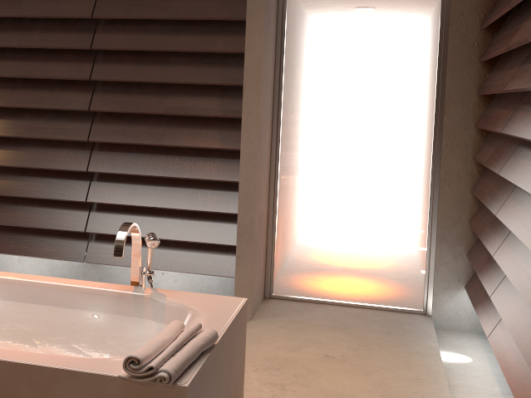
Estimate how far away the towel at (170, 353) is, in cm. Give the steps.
Endpoints: (128, 377), (200, 322)
Actual size ≈ 26.0 cm
Apparent size = √((200 − 128)² + (377 − 322)²) = 91 px
Focal length ≈ 740 px
Distance = focal length × actual size / apparent size = 740 × 26.0 / 91 = 211.4 cm
